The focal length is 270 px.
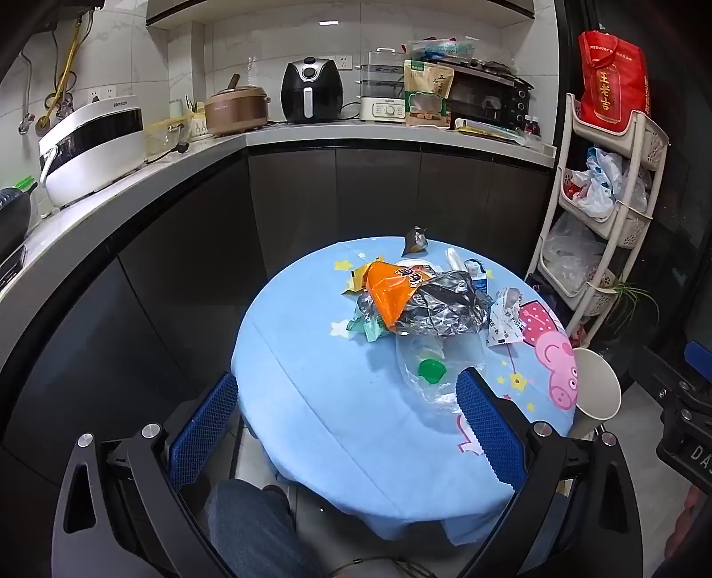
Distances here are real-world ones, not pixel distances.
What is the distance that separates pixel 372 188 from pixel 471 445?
0.891 metres

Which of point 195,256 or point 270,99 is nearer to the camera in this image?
point 195,256

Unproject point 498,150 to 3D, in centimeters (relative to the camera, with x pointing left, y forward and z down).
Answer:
(-56.9, 81.5, -56.2)

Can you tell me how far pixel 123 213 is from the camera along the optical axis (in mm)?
300

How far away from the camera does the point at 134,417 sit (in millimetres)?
315

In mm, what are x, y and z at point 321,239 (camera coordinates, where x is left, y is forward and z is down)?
(109, 1067, -233)

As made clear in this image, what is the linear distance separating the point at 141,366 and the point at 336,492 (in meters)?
0.377

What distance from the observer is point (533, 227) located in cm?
102.9

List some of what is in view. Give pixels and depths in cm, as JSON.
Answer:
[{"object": "green cap", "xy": [430, 370], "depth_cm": 33.5}, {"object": "crumpled silver-and-orange snack bag", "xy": [418, 303], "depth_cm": 27.2}]

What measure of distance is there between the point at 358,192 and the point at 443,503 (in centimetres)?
95.4

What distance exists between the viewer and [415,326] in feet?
0.903

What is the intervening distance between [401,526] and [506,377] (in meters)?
0.243

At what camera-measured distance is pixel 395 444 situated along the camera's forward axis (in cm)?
26.7

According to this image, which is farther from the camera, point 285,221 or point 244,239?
point 285,221

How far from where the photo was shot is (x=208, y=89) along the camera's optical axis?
1.026m

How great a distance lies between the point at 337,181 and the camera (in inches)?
36.25

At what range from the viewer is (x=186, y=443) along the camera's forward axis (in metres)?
0.063

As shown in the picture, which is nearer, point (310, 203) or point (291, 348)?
point (291, 348)
